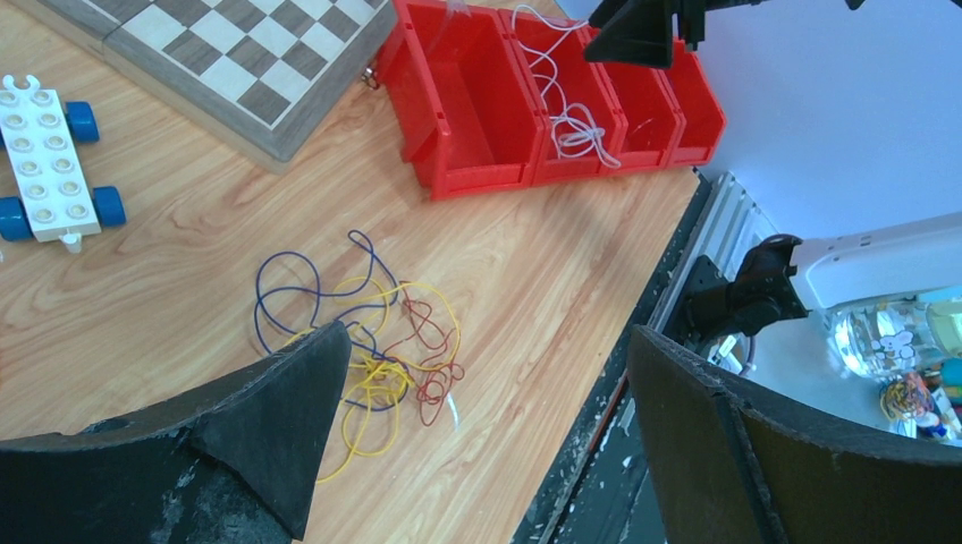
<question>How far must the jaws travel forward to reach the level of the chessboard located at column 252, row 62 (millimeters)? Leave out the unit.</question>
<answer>307</answer>
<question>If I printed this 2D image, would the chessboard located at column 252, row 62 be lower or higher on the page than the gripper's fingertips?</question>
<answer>higher</answer>
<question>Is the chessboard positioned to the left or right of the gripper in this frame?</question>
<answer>left</answer>
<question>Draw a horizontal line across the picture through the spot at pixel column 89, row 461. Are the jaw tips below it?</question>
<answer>no</answer>
